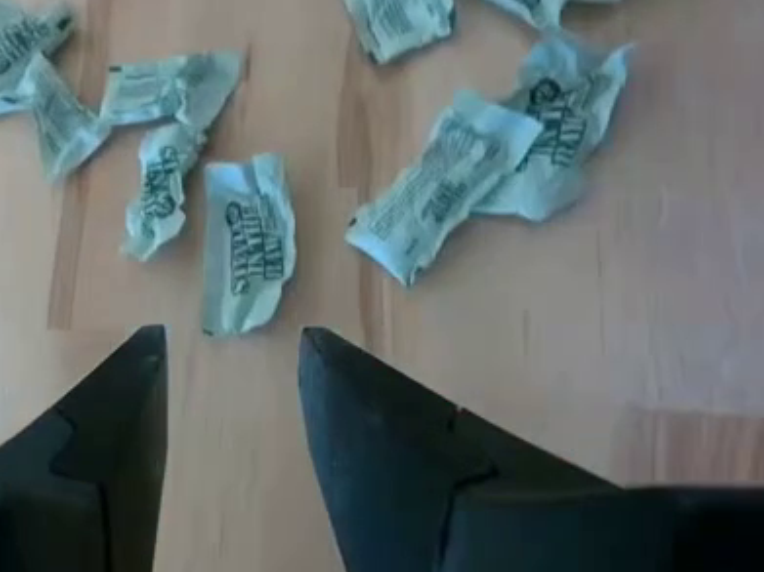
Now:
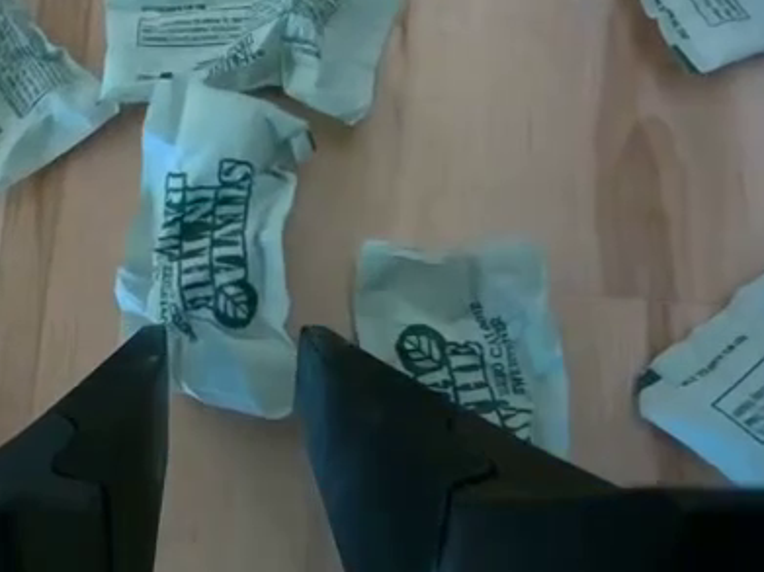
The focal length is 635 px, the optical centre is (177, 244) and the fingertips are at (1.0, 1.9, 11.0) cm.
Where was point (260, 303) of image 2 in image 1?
[175, 203]
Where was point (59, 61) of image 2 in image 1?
[84, 113]
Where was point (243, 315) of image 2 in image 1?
[167, 211]
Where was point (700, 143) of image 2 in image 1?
[390, 101]
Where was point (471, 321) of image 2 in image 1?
[254, 196]
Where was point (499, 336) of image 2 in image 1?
[265, 202]
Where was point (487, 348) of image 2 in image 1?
[260, 208]
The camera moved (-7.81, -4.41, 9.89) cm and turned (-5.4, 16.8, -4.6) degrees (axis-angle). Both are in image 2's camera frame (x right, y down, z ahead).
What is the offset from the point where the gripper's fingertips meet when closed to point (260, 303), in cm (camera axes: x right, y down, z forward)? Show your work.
Same point in image 1: (175, 203)
Lens distortion: small
Corrected for the turn = (175, 203) rotated by (5.4, -16.8, 4.6) degrees = (-12, 131)
Disparity in x = -12 − 260 = -272 px
Pixels from centre = -12 − 177 = -189 px
Depth = (focal length × move right − pixels from centre × move ahead) ÷ disparity = (635 × (-7.81) − (-189) × 9.89) ÷ (-272) = (-4959.35 − (-1869.21)) ÷ (-272) = -3090.14 ÷ (-272) = 11.4 cm
Right of the camera = (x − centre x) × depth ÷ focal length = (260 − 177) × 11.4 ÷ 635 = 1.5 cm
Down from the camera = (y − centre y) × depth ÷ focal length = (303 − 244) × 11.4 ÷ 635 = 1.1 cm
Offset = (right, down, depth) − fingertips = (1.5, 1.1, 11.4) − (1.0, 1.9, 11.0) = (0.5, -0.8, 0.4) cm
Would closing now pinch that exact spot? maybe
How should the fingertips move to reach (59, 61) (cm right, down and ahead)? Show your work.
Same point in image 1: (84, 113)
Lens distortion: small
Corrected for the turn = (84, 113) rotated by (5.4, -16.8, 4.6) degrees = (-111, 18)
Disparity in x = -111 − 59 = -170 px
Pixels from centre = -111 − 177 = -288 px
Depth = (focal length × move right − pixels from centre × move ahead) ÷ disparity = (635 × (-7.81) − (-288) × 9.89) ÷ (-170) = (-4959.35 − (-2848.32)) ÷ (-170) = -2111.03 ÷ (-170) = 12.4 cm
Right of the camera = (x − centre x) × depth ÷ focal length = (59 − 177) × 12.4 ÷ 635 = -2.3 cm
Down from the camera = (y − centre y) × depth ÷ focal length = (61 − 244) × 12.4 ÷ 635 = -3.6 cm
Offset = (right, down, depth) − fingertips = (-2.3, -3.6, 12.4) − (1.0, 1.9, 11.0) = (-3.3, -5.5, 1.4) cm
Would closing now pinch that exact spot? no
